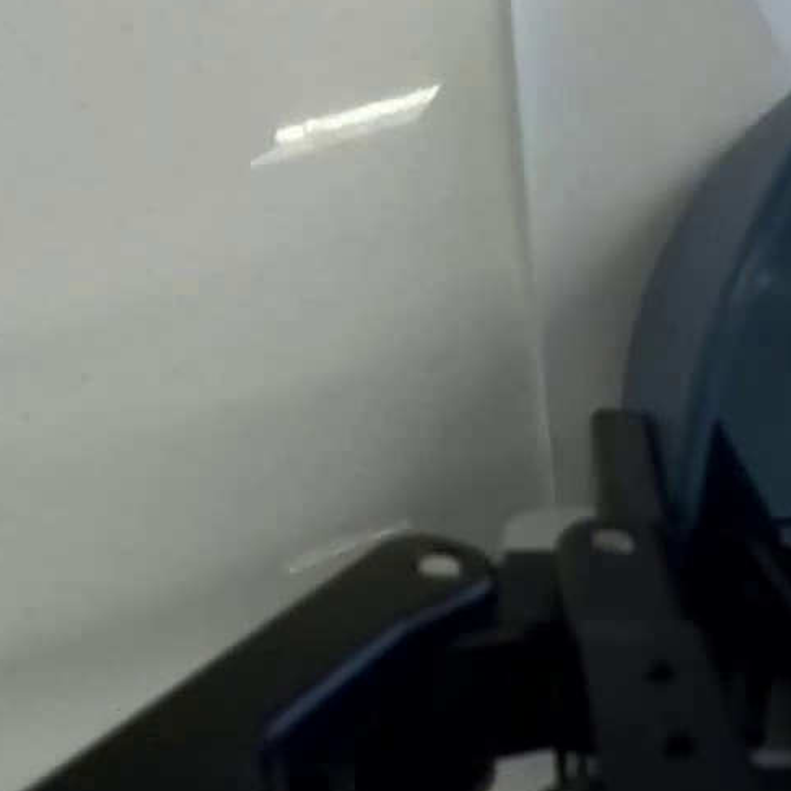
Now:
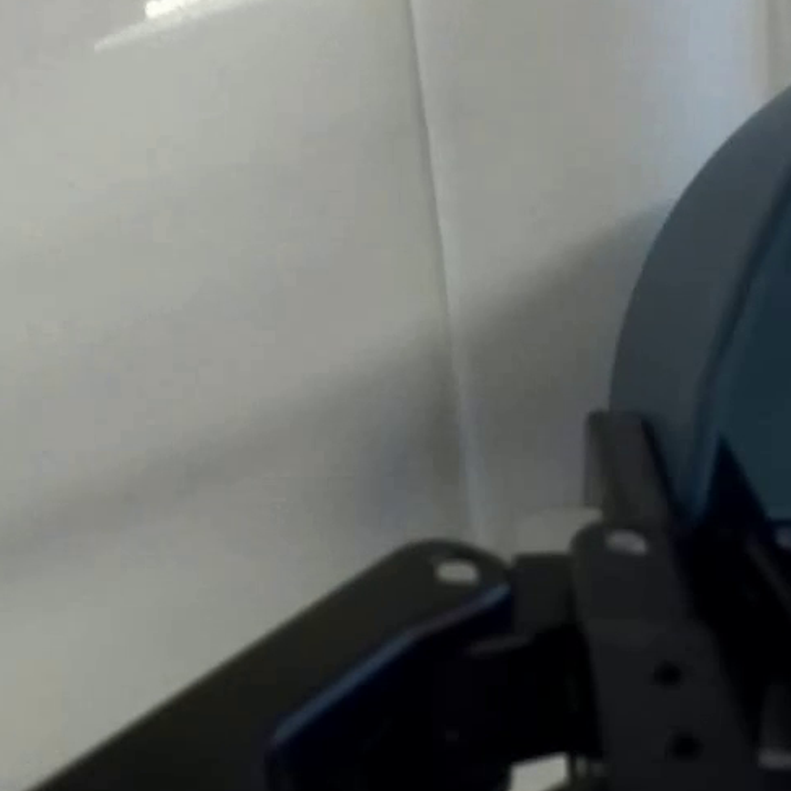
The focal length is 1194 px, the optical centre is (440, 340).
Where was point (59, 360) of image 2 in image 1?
[152, 590]
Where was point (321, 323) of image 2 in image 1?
hidden
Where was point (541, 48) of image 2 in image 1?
hidden
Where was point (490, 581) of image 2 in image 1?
on the gripper
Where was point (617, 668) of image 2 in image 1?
on the gripper
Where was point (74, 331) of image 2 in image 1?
[171, 559]
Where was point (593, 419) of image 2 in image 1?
on the gripper
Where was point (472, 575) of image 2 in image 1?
on the gripper
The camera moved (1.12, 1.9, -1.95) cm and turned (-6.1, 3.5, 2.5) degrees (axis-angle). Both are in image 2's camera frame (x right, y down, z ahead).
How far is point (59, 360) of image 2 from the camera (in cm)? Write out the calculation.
Same point in image 1: (152, 590)
Lens distortion: small
With the camera's turn undone = (152, 590) rotated by (6.1, -3.5, -2.5) degrees = (88, 477)
Parallax in y = 477 - 360 = 117 px
Pixels from centre = 477 - 340 = 137 px
Depth = (focal length * move down - pixels from centre * move ahead) / parallax = (1194 * 1.9 - 137 * (-1.95)) / 117 = (2268.6 - (-267.15)) / 117 = 2535.75 / 117 = 21.7 cm
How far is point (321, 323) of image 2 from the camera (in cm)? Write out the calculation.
Same point in image 1: hidden, so can't triangulate
Estimated depth ≈ 23.4 cm
